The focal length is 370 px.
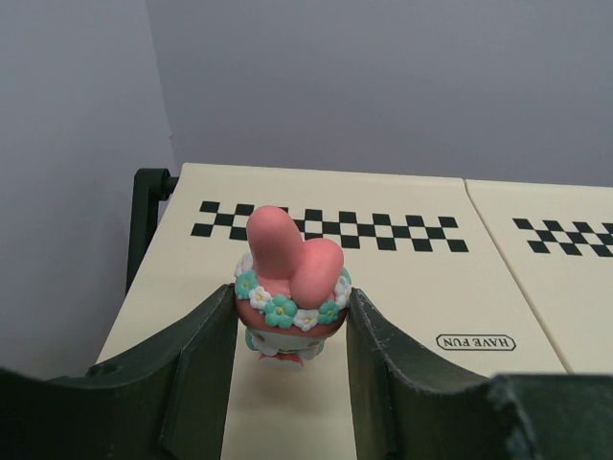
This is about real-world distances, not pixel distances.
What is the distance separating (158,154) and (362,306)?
351 mm

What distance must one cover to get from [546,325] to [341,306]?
14.7cm

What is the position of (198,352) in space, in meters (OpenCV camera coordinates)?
(-0.027, 0.028, 0.088)

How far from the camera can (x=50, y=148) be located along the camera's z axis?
0.232 meters

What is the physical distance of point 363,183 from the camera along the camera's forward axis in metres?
0.297

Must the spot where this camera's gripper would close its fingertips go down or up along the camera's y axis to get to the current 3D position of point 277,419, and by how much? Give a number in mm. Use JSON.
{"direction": "down", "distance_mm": 55}

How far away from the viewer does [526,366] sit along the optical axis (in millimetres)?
186

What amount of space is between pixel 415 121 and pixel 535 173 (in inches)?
6.79

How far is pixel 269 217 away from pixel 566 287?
0.211 meters

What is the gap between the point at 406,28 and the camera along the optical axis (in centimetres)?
35.6

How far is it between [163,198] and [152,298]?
0.114 metres

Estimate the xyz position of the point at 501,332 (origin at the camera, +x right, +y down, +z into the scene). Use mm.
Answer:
(102, 54, 201)

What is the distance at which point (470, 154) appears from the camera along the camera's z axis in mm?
440

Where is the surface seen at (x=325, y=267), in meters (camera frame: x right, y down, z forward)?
(0.004, 0.011, 0.123)

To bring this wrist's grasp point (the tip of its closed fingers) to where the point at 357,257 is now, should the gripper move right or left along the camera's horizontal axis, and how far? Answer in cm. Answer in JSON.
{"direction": "right", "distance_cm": 3.7}

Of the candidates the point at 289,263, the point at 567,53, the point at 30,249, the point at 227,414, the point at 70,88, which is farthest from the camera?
the point at 567,53

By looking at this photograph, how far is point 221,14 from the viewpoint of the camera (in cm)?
34.9

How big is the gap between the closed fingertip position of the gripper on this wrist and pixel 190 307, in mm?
77

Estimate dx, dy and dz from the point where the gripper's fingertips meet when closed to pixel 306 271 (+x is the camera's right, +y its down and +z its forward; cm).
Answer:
(0.6, -1.2, -2.7)

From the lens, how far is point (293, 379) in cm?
17.3

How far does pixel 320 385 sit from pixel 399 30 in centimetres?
33.4

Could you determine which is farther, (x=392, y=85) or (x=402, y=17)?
(x=392, y=85)

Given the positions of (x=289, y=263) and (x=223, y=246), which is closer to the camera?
(x=289, y=263)

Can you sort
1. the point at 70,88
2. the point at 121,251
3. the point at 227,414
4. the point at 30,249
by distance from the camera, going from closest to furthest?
the point at 227,414, the point at 30,249, the point at 70,88, the point at 121,251

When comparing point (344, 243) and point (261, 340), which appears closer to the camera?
point (261, 340)

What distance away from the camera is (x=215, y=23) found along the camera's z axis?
1.159ft

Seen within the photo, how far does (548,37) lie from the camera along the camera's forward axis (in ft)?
1.183
